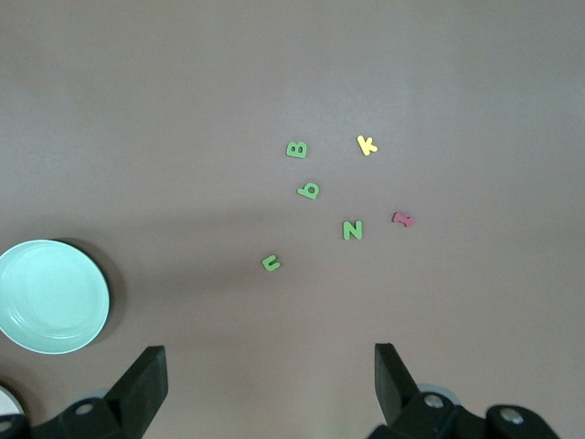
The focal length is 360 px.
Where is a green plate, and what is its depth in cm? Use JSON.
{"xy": [53, 288], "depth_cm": 59.6}
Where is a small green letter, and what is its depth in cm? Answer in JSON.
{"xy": [309, 191], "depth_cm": 58.3}
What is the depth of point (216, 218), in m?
0.588
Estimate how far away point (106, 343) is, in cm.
62.0
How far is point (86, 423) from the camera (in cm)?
9.6
